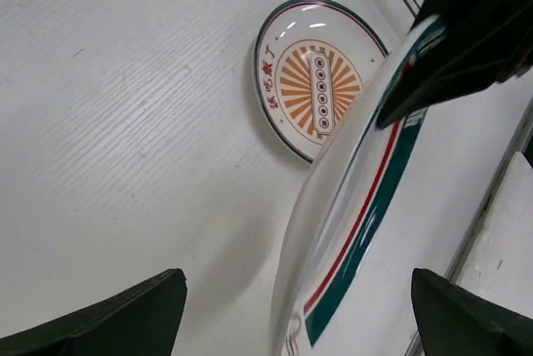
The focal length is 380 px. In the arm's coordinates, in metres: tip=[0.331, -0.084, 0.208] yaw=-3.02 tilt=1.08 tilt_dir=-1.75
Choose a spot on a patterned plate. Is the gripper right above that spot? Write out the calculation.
Patterned plate: at (317, 54)
Where the gripper would land: (190, 277)
Offset right in the picture: about 0.119 m
Offset up in the picture: about 0.228 m
Picture right, in the arm's axes = (cos(yaw), sin(yaw)) = (cos(-3.02), sin(-3.02)) = (-0.993, -0.121)
Picture up, in the arm's axes = (-sin(yaw), cos(yaw)) = (0.121, -0.993)
Move = offset right * picture right + offset up * picture up = 0.119 * (-0.993, -0.121) + 0.228 * (0.121, -0.993) = (-0.091, -0.241) m
Target = tip + move = (0.331, -0.084) + (-0.091, -0.241) = (0.240, -0.325) m
Length of the move = sqrt((-0.091)^2 + (-0.241)^2) = 0.258 m
Lined up (within 0.02 m)? 0.258 >= 0.02, so no
